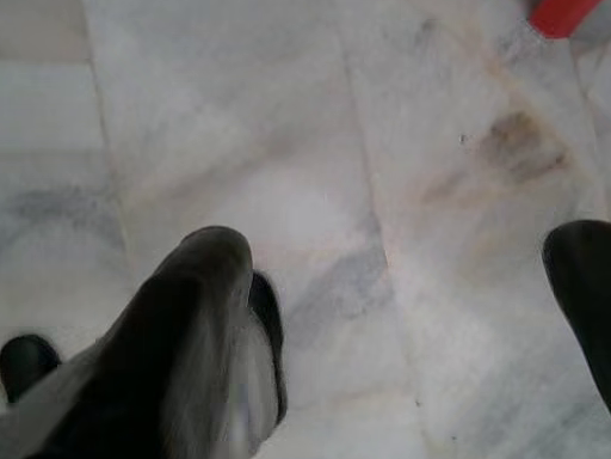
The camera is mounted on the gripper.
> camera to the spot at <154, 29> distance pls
61.8 cm.
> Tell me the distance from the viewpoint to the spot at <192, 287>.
7.5 cm.
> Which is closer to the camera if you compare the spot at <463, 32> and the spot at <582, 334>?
The spot at <582, 334>.
